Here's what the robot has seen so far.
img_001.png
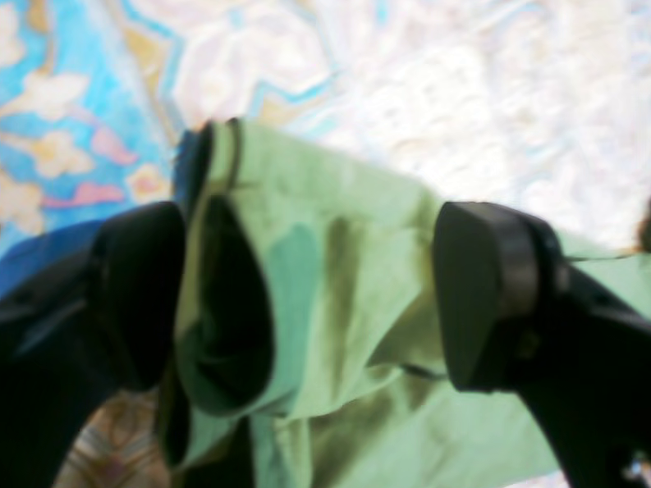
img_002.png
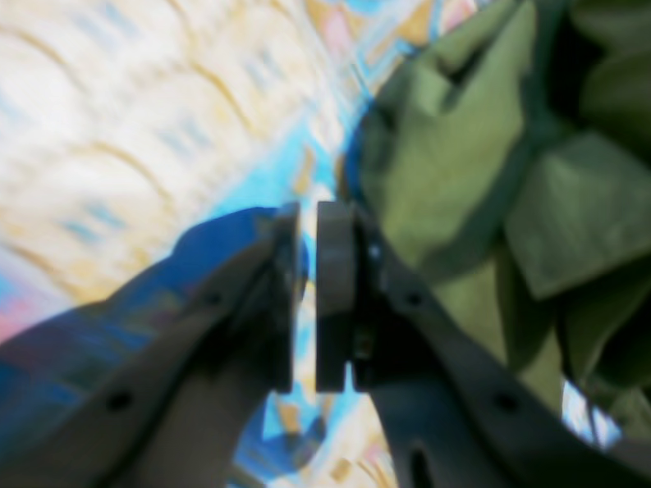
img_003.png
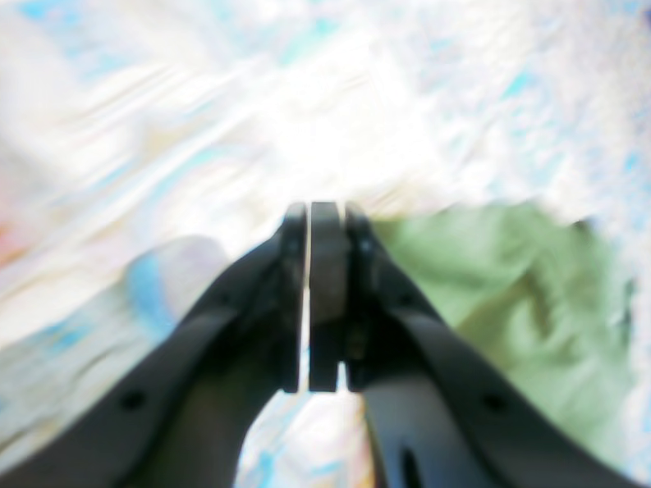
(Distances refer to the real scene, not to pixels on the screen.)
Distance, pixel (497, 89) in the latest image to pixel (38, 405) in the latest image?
Around 32.0 cm.
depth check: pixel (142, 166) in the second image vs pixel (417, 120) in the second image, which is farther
Pixel (417, 120) in the second image is further.
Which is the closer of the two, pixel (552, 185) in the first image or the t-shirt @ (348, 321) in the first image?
The t-shirt @ (348, 321) in the first image, it seems.
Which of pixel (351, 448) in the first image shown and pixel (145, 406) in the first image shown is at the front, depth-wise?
The closer one is pixel (145, 406) in the first image shown.
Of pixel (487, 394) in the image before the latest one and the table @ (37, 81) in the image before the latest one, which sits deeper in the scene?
The table @ (37, 81) in the image before the latest one lies farther out.
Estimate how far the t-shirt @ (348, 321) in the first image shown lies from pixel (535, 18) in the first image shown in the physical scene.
That's roughly 22.6 cm.
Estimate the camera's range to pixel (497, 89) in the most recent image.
31.8 cm, roughly.
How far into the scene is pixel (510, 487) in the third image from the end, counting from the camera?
Close to 27.5 cm.
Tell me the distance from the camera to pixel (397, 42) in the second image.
Pixel (397, 42) in the second image sits about 14.7 cm away.
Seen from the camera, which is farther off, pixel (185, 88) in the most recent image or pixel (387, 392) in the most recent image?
The more distant is pixel (185, 88) in the most recent image.
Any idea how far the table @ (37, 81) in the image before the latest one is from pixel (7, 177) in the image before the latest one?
~1.9 cm
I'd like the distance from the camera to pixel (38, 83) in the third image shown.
Depth: 12.8 cm.
